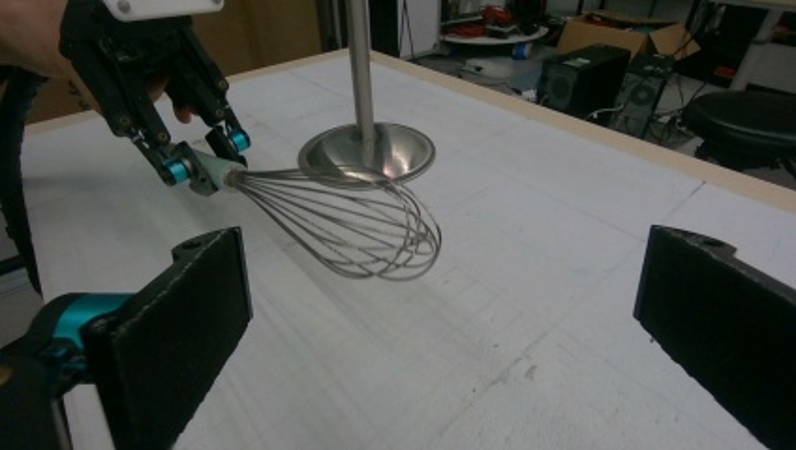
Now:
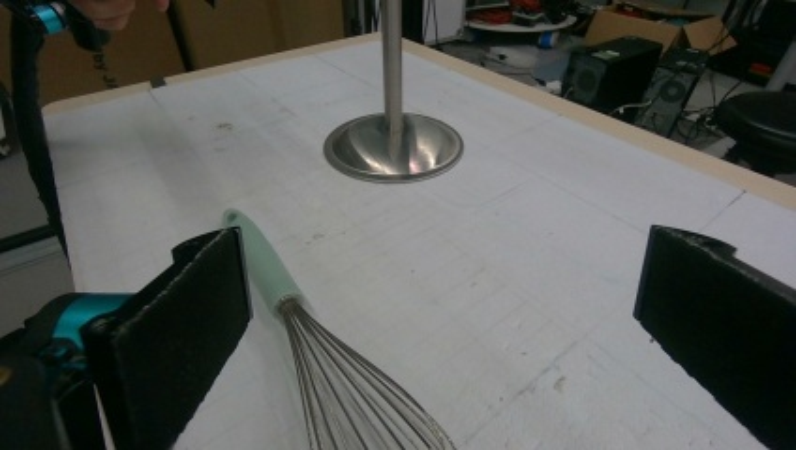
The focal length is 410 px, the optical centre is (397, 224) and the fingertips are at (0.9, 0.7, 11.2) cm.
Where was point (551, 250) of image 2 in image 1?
[521, 246]
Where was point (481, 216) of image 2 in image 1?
[453, 217]
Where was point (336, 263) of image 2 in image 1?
[311, 268]
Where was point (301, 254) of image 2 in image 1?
[275, 261]
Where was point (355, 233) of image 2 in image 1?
[330, 238]
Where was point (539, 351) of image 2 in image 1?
[511, 342]
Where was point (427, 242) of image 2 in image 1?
[400, 244]
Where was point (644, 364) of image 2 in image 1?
[612, 349]
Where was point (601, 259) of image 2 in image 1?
[570, 252]
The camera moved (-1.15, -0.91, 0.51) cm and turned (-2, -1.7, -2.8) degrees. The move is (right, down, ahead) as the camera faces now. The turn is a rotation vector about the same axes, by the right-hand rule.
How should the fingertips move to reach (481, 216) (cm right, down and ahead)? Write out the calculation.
In image 1: (453, 217)
Lens distortion: small
Without the rotation = (453, 217) rotated by (2, 1.7, 2.8) degrees = (466, 206)
Disparity in x = 466 - 481 = -15 px
Pixels from centre = 466 - 397 = 69 px
Depth = (focal length * move right - pixels from centre * move ahead) / disparity = (410 * (-1.15) - 69 * 0.51) / (-15) = (-471.5 - 35.19) / (-15) = -506.69 / (-15) = 33.8 cm
Right of the camera = (x - centre x) * depth / focal length = (481 - 397) * 33.8 / 410 = 6.9 cm
Down from the camera = (y - centre y) * depth / focal length = (216 - 224) * 33.8 / 410 = -0.7 cm
From the fingertips = (right, down, depth) - fingertips = (6.9, -0.7, 33.8) - (0.9, 0.7, 11.2) = (6.0, -1.4, 22.6) cm
Is that point where the fingertips would close? no
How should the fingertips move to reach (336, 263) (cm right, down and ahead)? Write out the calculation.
In image 1: (311, 268)
Lens distortion: small
Without the rotation = (311, 268) rotated by (2, 1.7, 2.8) degrees = (322, 249)
Disparity in x = 322 - 336 = -14 px
Pixels from centre = 322 - 397 = -75 px
Depth = (focal length * move right - pixels from centre * move ahead) / disparity = (410 * (-1.15) - (-75) * 0.51) / (-14) = (-471.5 - (-38.25)) / (-14) = -433.25 / (-14) = 30.9 cm
Right of the camera = (x - centre x) * depth / focal length = (336 - 397) * 30.9 / 410 = -4.6 cm
Down from the camera = (y - centre y) * depth / focal length = (263 - 224) * 30.9 / 410 = 2.9 cm
From the fingertips = (right, down, depth) - fingertips = (-4.6, 2.9, 30.9) - (0.9, 0.7, 11.2) = (-5.5, 2.2, 19.7) cm
Is that point where the fingertips would close? no
